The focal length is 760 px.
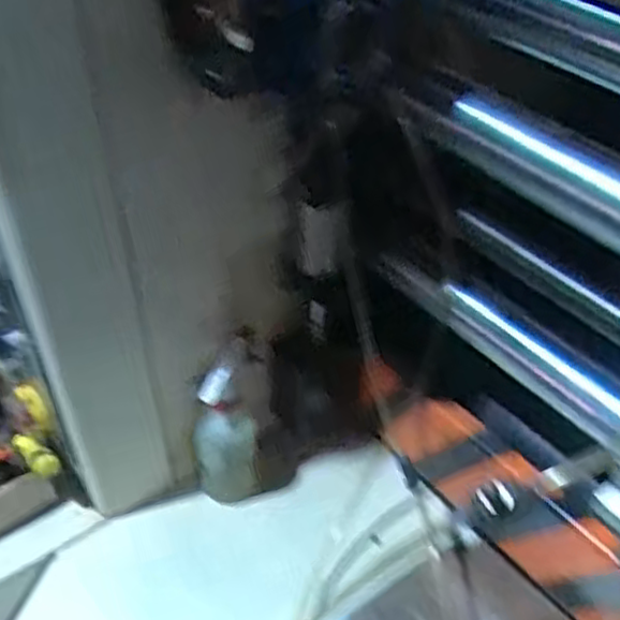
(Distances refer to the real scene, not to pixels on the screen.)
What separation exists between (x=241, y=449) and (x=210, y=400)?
9.2cm

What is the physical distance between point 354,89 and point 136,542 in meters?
0.54

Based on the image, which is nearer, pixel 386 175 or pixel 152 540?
pixel 386 175

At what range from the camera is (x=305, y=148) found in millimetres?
696

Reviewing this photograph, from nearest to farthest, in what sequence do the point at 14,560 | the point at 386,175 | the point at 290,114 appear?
1. the point at 290,114
2. the point at 386,175
3. the point at 14,560

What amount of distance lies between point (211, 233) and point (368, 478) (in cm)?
33.5

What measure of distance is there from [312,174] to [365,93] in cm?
8.8

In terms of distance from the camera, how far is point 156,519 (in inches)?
34.71

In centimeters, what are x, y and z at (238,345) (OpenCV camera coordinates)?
(-7.9, 4.1, 84.7)

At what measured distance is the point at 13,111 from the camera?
0.92m

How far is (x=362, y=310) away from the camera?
2.828ft

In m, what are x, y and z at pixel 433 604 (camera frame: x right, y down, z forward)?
(0.140, 0.331, 0.841)

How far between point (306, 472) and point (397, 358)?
18.2cm

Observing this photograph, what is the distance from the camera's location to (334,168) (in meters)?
0.72

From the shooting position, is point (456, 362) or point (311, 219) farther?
point (456, 362)

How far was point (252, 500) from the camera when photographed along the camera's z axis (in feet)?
2.98

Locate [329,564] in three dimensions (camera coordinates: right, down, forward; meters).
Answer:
(0.023, 0.283, 0.827)

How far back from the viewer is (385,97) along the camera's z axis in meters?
0.68

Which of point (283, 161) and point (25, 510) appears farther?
point (25, 510)

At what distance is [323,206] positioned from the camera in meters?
0.76

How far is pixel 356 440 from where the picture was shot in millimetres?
1010

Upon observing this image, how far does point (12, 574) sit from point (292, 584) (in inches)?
12.95

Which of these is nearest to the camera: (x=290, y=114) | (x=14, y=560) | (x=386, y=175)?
(x=290, y=114)
